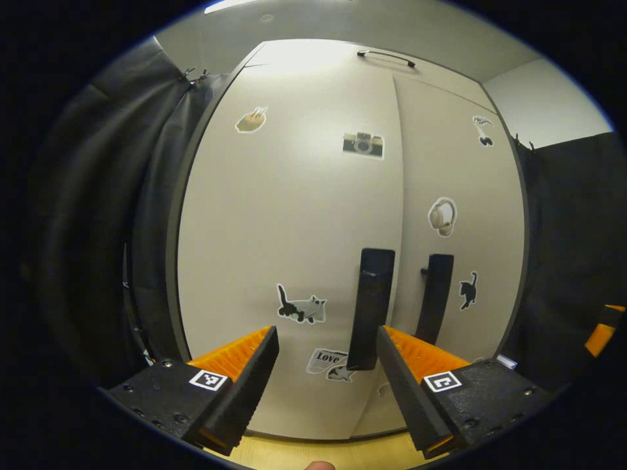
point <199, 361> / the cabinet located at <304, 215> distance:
5.8 inches
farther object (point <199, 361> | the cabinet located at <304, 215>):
The cabinet located at <304, 215>
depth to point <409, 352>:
3.7 inches
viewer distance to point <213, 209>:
7.2 inches
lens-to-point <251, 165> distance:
7.3 inches
